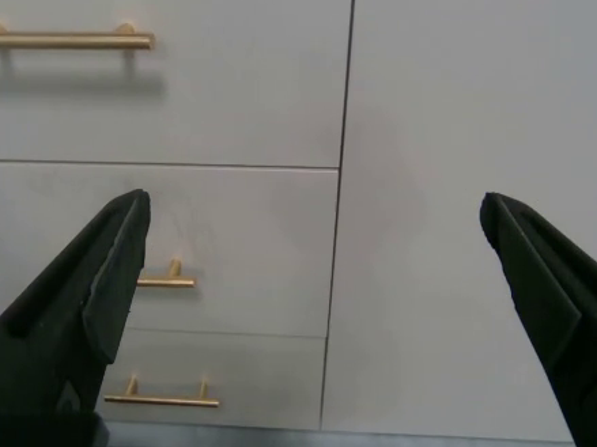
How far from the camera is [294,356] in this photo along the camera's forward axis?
1.850 feet

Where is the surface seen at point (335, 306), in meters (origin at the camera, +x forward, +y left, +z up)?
(0.494, -0.040, -0.092)

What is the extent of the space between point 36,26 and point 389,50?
24.4 centimetres

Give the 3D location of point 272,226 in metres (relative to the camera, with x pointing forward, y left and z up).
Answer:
(0.415, 0.025, -0.002)

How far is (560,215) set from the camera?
41.2cm

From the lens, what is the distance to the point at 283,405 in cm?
65.5

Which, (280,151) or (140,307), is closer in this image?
(280,151)

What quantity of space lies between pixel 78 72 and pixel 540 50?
33.0 centimetres

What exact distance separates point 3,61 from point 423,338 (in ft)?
1.641

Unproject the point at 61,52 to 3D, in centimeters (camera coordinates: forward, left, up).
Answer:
(30.4, 16.8, 12.1)

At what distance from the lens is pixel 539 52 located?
1.018 feet

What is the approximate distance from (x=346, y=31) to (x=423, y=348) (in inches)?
15.73

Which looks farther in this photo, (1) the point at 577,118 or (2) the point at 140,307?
(2) the point at 140,307

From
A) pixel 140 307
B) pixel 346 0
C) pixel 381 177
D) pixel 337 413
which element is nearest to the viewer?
pixel 346 0

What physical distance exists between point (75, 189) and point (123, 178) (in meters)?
0.047

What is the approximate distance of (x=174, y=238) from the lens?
0.424 m

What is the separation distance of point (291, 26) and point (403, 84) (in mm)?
92

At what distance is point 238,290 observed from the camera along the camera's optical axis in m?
0.476

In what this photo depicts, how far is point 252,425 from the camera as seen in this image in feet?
2.323

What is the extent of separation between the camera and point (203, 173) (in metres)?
0.374

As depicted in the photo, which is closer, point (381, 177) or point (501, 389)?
point (381, 177)

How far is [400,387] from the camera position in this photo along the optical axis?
0.616 meters

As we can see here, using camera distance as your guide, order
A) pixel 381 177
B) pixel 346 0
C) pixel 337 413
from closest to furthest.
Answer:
pixel 346 0, pixel 381 177, pixel 337 413
